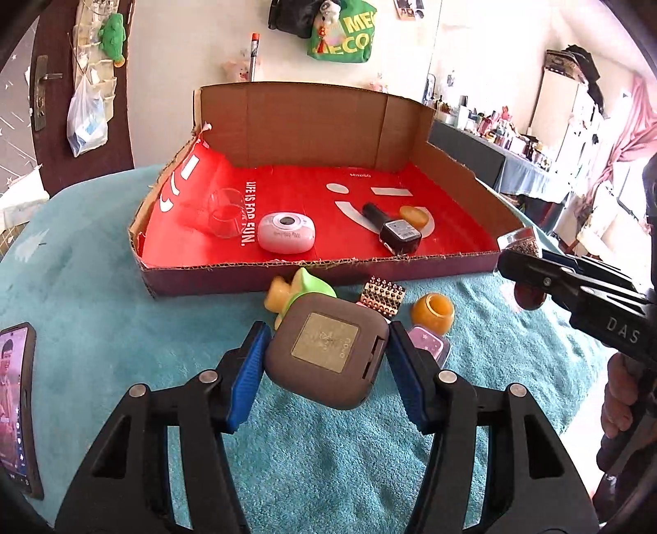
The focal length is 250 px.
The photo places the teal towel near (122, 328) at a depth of 143 mm.
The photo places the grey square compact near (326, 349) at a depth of 100 mm.
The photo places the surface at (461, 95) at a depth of 1322 mm.
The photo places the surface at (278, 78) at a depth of 1050 mm.
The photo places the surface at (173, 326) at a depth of 156 mm.
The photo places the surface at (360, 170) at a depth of 406 mm.
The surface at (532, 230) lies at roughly 129 mm from the camera.
